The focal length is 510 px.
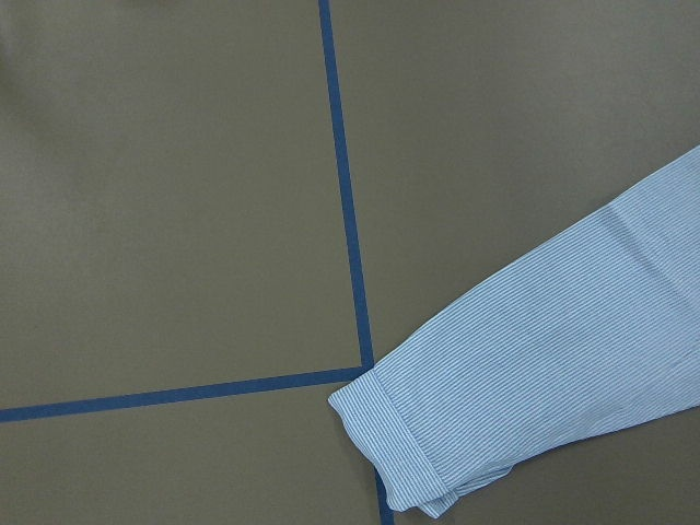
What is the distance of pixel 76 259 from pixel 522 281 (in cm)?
37.5

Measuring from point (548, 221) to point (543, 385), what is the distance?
0.137 meters

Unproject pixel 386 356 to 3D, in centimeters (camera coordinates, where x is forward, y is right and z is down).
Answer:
(40.3, 2.9, 7.2)

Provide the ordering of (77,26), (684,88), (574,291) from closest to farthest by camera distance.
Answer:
(574,291)
(684,88)
(77,26)

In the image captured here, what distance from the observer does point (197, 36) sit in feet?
1.581

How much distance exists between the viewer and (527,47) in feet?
1.543

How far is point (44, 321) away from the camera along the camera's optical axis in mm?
420

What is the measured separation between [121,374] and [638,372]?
409mm

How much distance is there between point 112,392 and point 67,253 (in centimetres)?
12.6

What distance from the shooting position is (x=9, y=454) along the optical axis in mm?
396

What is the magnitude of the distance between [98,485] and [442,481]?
0.856 feet

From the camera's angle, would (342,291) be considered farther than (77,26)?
No

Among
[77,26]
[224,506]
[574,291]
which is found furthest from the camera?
[77,26]

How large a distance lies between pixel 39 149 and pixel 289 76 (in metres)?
0.235

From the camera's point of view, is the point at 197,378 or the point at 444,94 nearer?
the point at 197,378

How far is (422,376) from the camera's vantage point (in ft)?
1.306

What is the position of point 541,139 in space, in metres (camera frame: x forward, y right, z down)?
(0.448, 0.169, -0.111)

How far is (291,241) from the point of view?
0.432 meters

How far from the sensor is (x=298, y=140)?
454mm

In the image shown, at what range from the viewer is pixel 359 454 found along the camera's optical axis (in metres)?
0.392

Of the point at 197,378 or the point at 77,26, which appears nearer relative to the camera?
the point at 197,378

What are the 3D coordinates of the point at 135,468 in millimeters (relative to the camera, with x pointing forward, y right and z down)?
(392, -166, 157)

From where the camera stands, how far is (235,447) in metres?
0.394
